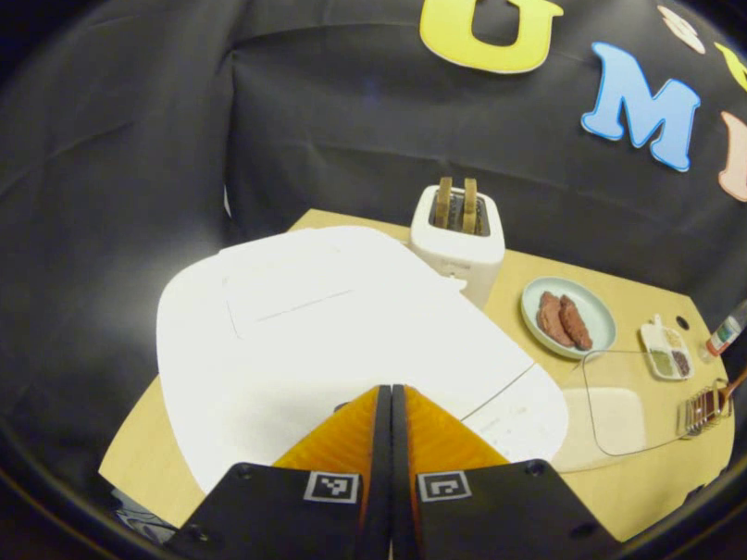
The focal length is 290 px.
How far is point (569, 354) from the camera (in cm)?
42.2
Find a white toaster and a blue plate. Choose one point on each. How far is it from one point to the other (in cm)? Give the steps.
White toaster: pixel (465, 255), depth ≈ 38.3 cm
Blue plate: pixel (592, 310), depth ≈ 51.9 cm
Gap across the image ≈ 36.3 cm
Depth gap = 51.9 - 38.3 = 13.6 cm
Total distance = √(gap across the image² + depth gap²) = √(36.3² + 13.6²) = 38.8 cm
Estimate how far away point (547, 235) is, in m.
0.713
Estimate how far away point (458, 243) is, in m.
0.394
